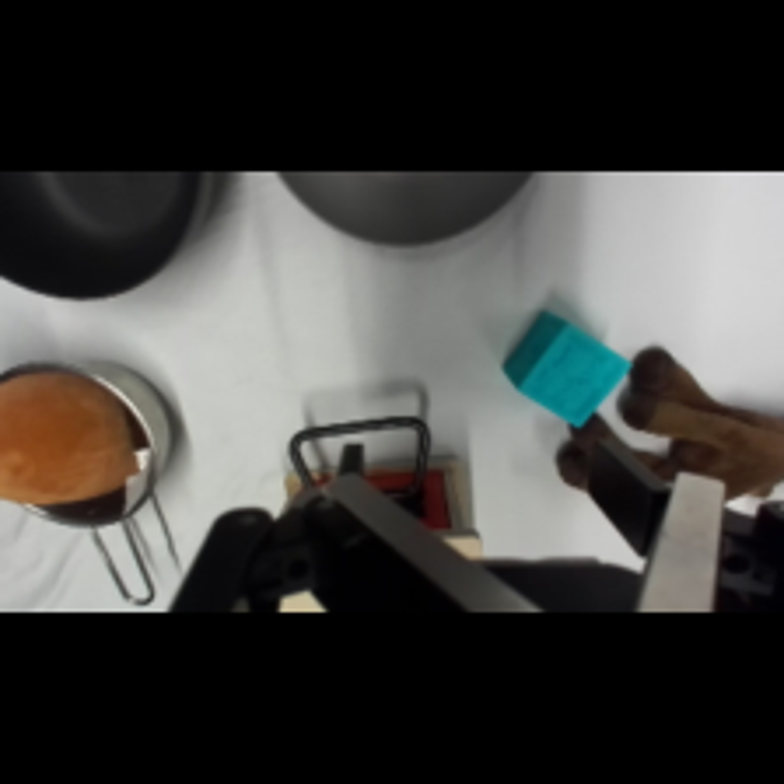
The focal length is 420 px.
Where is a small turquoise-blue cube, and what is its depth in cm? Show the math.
Position in the image: (561, 369)
Endpoints: (524, 342), (608, 398)
Apparent size = sqrt((608 - 524)**2 + (398 - 342)**2) = 101 px
Real size ~ 6.9 cm
Depth = focal length * real size / apparent size = 420 * 6.9 / 101 = 28.7 cm
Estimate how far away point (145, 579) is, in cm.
38.9
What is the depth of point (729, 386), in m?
0.335
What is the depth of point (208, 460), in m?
0.368
